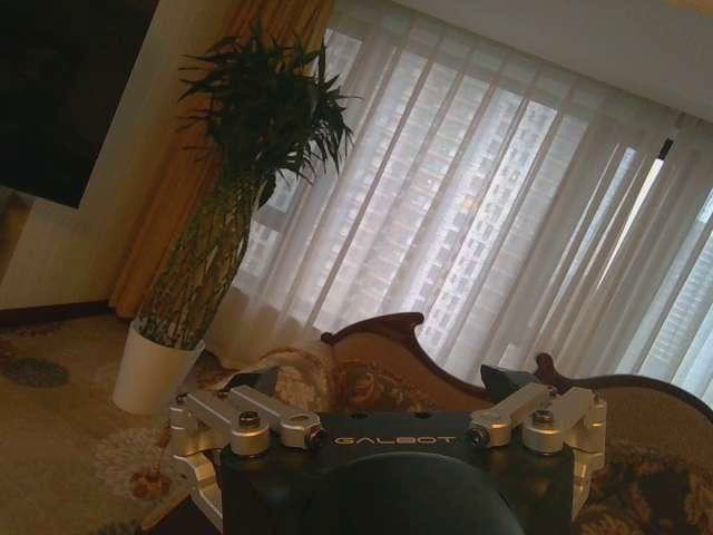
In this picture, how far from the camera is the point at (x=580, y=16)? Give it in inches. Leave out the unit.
68.2
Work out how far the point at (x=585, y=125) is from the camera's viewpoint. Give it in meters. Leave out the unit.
2.353
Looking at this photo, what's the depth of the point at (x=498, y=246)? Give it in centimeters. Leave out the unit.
243.2
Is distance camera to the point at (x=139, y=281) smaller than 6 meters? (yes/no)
Yes.
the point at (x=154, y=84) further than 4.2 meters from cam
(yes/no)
No.
